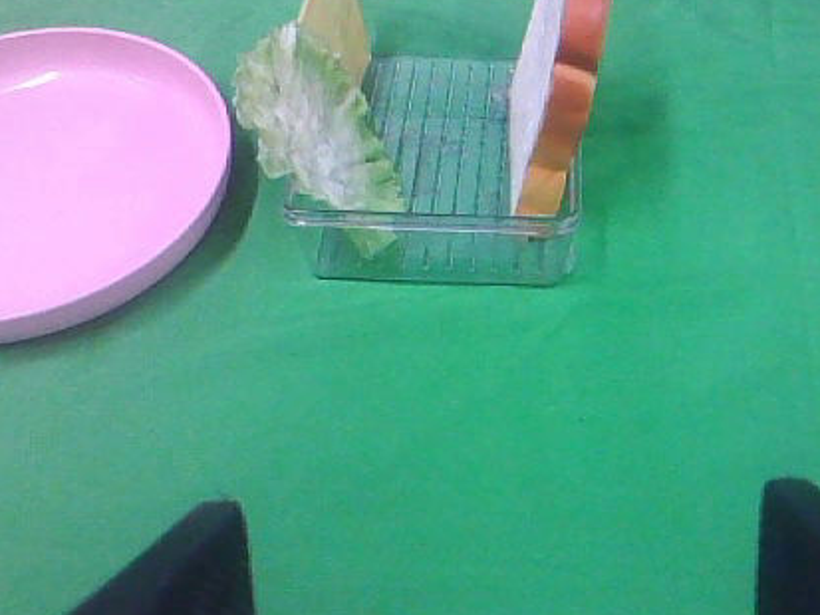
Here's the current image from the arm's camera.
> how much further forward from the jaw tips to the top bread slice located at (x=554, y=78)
Roughly 31.8 cm
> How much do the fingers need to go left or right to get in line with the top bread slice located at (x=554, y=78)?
3.3 cm to the right
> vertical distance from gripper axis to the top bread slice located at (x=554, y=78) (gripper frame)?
1.1 cm up
